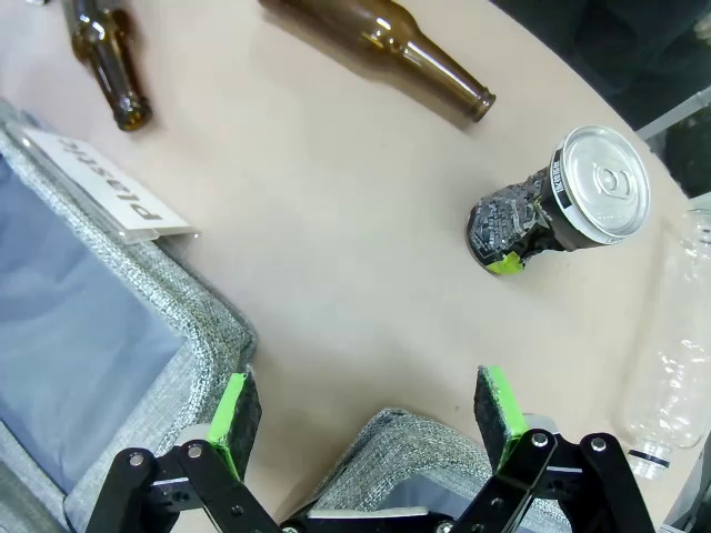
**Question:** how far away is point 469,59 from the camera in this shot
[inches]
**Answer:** 11.6 inches

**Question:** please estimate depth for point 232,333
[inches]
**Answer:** 7.7 inches

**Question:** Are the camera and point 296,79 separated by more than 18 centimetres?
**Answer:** yes

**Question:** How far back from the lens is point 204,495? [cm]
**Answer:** 7.7 centimetres

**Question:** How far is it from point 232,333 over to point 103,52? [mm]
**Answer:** 218 millimetres

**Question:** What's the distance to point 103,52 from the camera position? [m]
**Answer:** 0.212 metres

